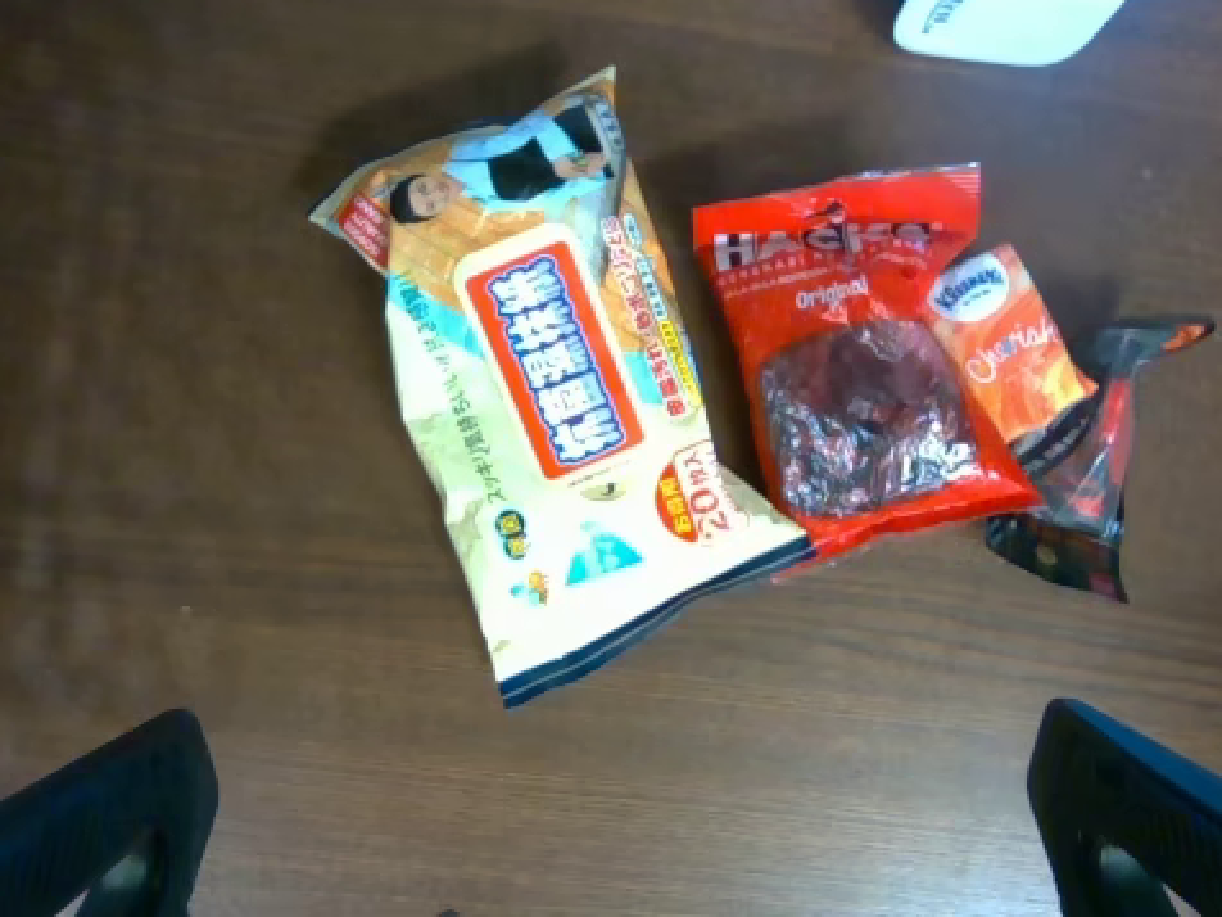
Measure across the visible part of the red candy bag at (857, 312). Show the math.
Actual size ≈ 14.1 cm
Edge pixels: (832, 184), (900, 529)
Size in pixels = √((900 − 832)² + (529 − 184)²) = 352 px
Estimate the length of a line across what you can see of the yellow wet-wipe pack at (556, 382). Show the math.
Actual size ≈ 20.4 cm
Edge pixels: (454, 134), (657, 625)
Size in pixels = √((657 − 454)² + (625 − 134)²) = 531 px
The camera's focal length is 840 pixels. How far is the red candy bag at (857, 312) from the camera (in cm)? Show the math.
Depth = focal length × actual size / size in pixels = 840 × 14.1 / 352 = 33.6 cm
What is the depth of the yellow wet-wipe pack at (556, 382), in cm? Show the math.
Depth = focal length × actual size / size in pixels = 840 × 20.4 / 531 = 32.3 cm
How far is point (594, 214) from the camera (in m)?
0.314
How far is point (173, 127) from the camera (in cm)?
35.0
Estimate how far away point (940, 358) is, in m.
0.324
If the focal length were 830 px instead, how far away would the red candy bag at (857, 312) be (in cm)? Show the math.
Depth = focal length × actual size / size in pixels = 830 × 14.1 / 352 = 33.2 cm
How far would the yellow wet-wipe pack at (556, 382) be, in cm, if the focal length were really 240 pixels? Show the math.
Depth = focal length × actual size / size in pixels = 240 × 20.4 / 531 = 9.2 cm
